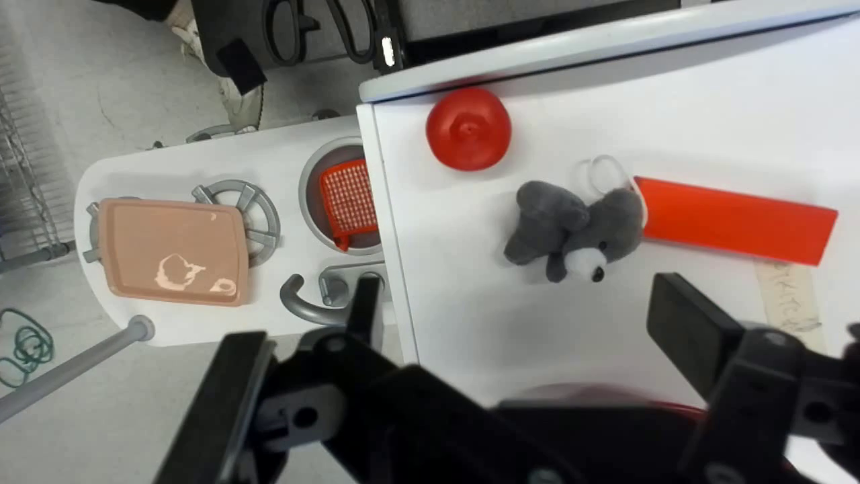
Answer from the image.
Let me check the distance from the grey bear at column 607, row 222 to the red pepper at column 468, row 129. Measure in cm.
7.7 centimeters
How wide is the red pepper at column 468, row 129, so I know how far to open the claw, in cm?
3.9 centimeters
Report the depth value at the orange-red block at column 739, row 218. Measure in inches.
9.5 inches
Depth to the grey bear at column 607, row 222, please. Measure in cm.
22.8 centimeters
